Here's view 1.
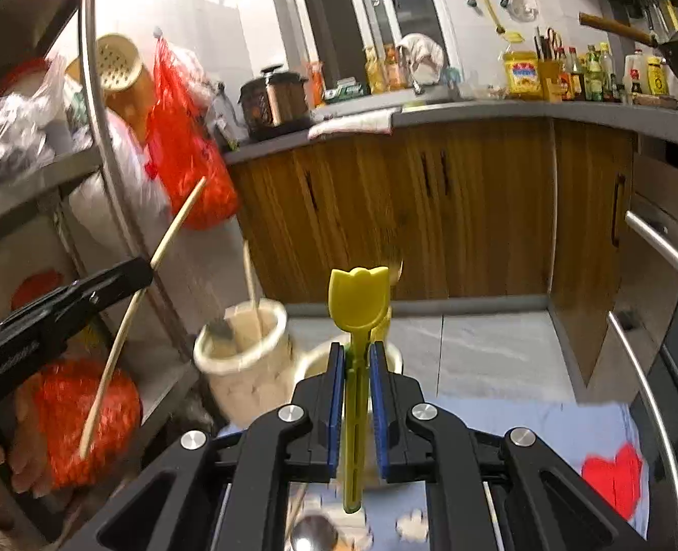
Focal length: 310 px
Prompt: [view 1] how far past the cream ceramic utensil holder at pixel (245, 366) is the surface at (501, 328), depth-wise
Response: 857 mm

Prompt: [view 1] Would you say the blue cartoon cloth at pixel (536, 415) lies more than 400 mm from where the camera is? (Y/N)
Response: N

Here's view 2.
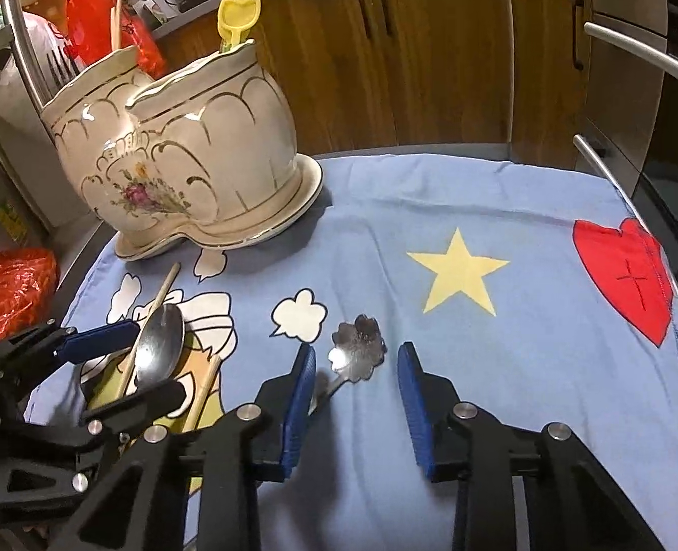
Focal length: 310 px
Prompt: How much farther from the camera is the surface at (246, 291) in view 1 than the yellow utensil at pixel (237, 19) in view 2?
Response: 1170 mm

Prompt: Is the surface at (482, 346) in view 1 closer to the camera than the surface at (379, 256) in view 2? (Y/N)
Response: N

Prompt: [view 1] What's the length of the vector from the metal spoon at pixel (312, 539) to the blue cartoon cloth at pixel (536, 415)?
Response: 241 mm

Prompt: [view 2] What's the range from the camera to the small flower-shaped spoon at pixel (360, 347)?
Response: 133 mm

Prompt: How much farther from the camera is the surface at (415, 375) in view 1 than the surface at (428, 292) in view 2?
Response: 850 mm

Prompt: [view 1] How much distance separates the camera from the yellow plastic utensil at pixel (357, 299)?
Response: 114 mm

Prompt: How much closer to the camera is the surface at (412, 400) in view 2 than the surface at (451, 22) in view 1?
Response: 956 mm

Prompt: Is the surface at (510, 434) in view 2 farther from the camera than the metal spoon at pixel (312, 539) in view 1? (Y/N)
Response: N

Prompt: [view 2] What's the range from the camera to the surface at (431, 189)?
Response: 190 mm

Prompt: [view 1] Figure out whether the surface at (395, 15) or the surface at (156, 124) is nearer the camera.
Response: The surface at (156, 124)

